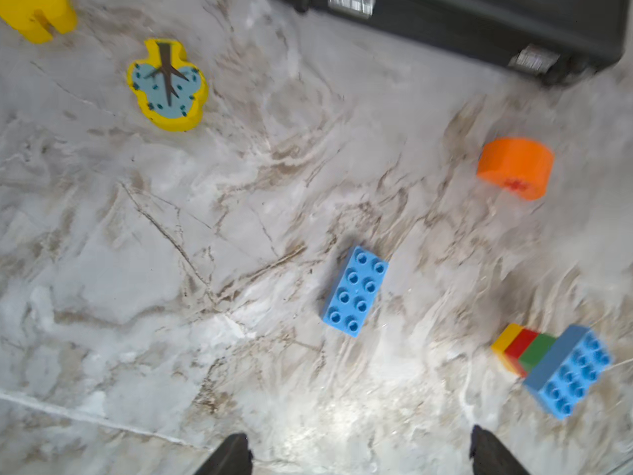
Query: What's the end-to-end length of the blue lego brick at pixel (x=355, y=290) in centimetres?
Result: 6.2 centimetres
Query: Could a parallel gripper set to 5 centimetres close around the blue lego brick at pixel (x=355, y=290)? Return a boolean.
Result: true
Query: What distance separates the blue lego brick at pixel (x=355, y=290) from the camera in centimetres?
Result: 26.8 centimetres
